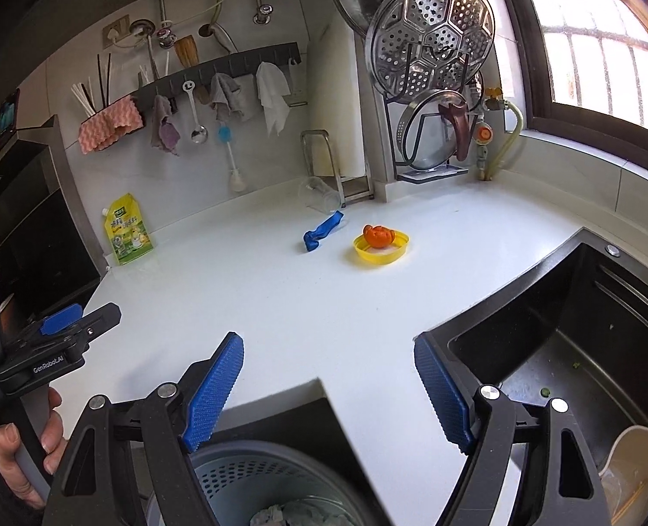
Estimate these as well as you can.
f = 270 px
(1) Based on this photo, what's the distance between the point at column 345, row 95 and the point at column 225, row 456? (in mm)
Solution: Just about 579 mm.
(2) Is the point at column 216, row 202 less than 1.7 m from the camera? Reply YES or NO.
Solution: YES.
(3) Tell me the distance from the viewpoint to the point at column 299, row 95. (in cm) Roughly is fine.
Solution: About 59 cm from the camera.
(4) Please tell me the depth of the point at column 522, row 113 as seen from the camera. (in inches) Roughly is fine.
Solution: It's 19 in away.
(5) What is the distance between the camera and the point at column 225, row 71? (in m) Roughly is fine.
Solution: Depth: 0.49 m.
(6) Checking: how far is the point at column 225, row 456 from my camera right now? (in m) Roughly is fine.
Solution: The point at column 225, row 456 sits about 0.23 m away.
